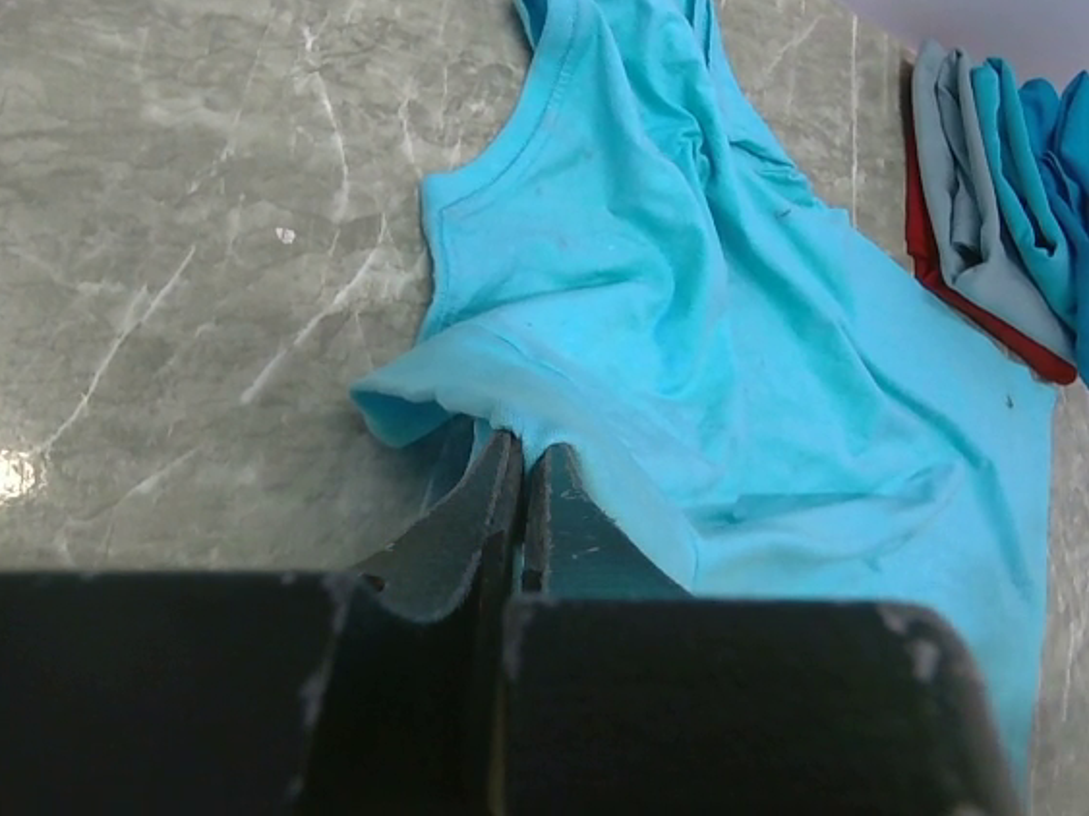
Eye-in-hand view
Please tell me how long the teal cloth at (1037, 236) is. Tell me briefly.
Probably 8.5 inches.
